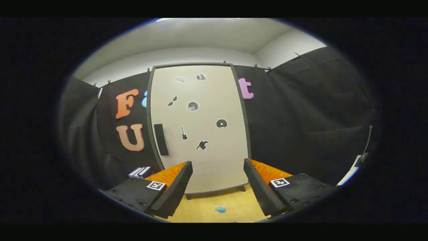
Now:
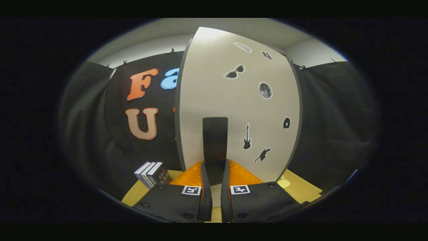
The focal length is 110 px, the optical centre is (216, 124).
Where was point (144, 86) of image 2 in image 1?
[128, 105]
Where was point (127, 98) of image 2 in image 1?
[116, 116]
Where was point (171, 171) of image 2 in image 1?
hidden
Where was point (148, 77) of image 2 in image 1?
[131, 97]
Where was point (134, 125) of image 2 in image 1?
[124, 139]
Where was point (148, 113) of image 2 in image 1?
[135, 128]
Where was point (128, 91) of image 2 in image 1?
[115, 110]
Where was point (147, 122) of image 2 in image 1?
[135, 136]
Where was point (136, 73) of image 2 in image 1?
[120, 93]
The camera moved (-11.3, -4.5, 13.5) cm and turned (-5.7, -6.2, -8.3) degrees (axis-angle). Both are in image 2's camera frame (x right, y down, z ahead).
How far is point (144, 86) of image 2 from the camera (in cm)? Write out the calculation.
In image 1: (128, 105)
Lens distortion: too large to triangulate
Estimated depth ≈ 68.2 cm
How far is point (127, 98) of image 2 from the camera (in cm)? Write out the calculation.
In image 1: (116, 116)
Lens distortion: too large to triangulate
Estimated depth ≈ 66.5 cm
